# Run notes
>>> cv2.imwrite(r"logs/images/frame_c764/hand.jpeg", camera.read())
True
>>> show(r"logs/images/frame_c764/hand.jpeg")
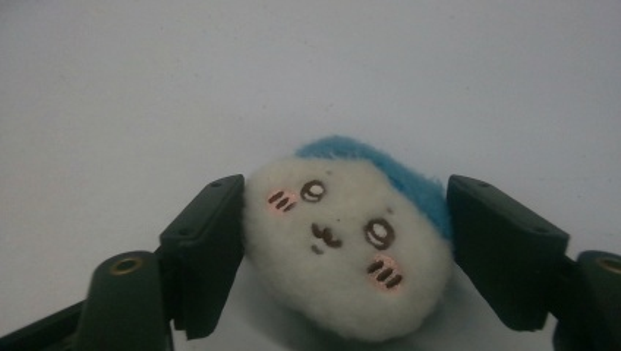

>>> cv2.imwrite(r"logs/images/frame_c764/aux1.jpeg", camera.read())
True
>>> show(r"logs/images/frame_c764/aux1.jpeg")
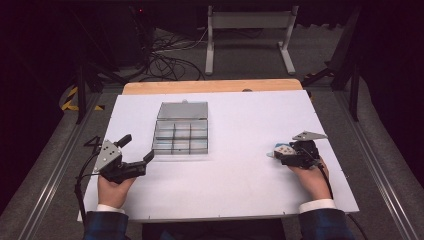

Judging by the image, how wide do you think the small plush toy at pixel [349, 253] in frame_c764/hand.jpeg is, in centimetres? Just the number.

5.8

